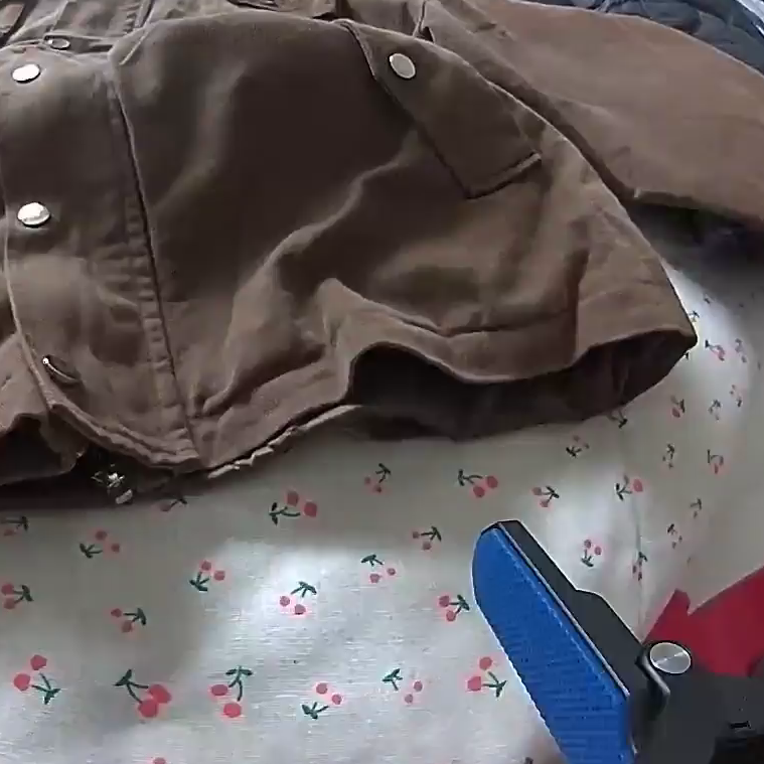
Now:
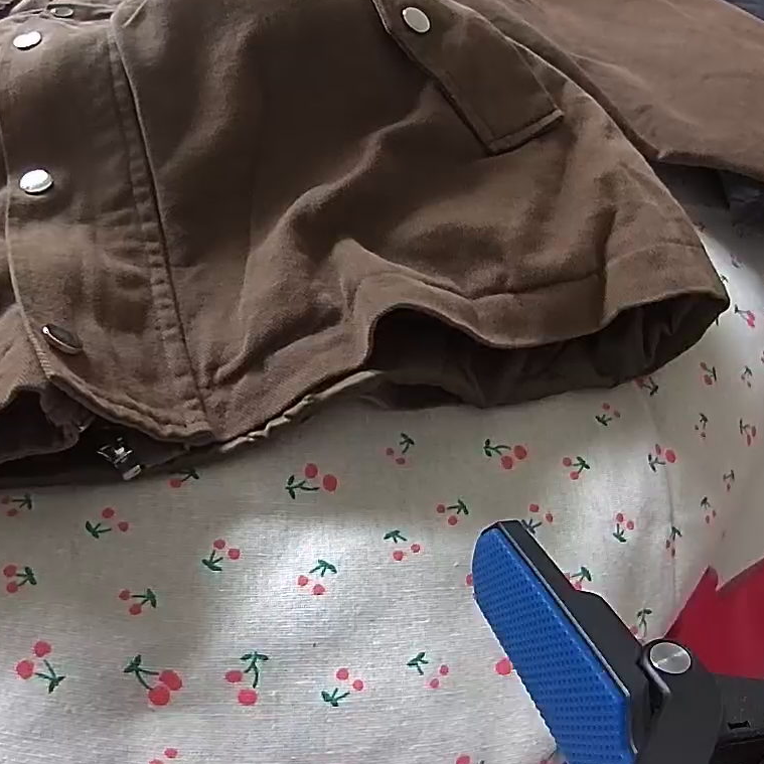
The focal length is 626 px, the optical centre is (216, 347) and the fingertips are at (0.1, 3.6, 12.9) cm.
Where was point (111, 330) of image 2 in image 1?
[105, 361]
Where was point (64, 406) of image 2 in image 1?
[62, 433]
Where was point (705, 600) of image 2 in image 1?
[674, 622]
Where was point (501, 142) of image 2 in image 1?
[480, 186]
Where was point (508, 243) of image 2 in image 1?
[484, 283]
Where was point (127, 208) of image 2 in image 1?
[120, 243]
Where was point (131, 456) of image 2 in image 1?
[123, 482]
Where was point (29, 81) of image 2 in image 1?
[28, 114]
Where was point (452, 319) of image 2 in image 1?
[428, 356]
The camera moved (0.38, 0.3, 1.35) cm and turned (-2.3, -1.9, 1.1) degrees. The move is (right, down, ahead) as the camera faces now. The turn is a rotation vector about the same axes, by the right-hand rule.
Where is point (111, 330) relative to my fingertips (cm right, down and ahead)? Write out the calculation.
In image 1: (105, 361)
Lens distortion: small
Without the rotation = (105, 361) rotated by (2.3, 1.9, -1.1) degrees = (126, 338)
Disparity in x = 126 - 111 = 15 px
Pixels from centre = 126 - 216 = -90 px
Depth = (focal length * move right - pixels from centre * move ahead) / disparity = (626 * 0.38 - (-90) * 1.35) / 15 = (237.88 - (-121.5)) / 15 = 359.38 / 15 = 24.0 cm
Right of the camera = (x - centre x) * depth / focal length = (111 - 216) * 24.0 / 626 = -4.0 cm
Down from the camera = (y - centre y) * depth / focal length = (330 - 347) * 24.0 / 626 = -0.7 cm
From the fingertips = (right, down, depth) - fingertips = (-4.0, -0.7, 24.0) - (0.1, 3.6, 12.9) = (-4.1, -4.3, 11.1) cm
Would the fingertips close on that exact spot? no
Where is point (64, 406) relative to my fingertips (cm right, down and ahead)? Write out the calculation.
In image 1: (62, 433)
Lens distortion: too large to triangulate
Estimated depth ≈ 19.7 cm
Right of the camera = (x - centre x) * depth / focal length = (64 - 216) * 19.7 / 626 = -4.8 cm
Down from the camera = (y - centre y) * depth / focal length = (406 - 347) * 19.7 / 626 = 1.9 cm
From the fingertips = (right, down, depth) - fingertips = (-4.8, 1.9, 19.7) - (0.1, 3.6, 12.9) = (-4.9, -1.7, 6.8) cm
Would the fingertips close on that exact spot? no
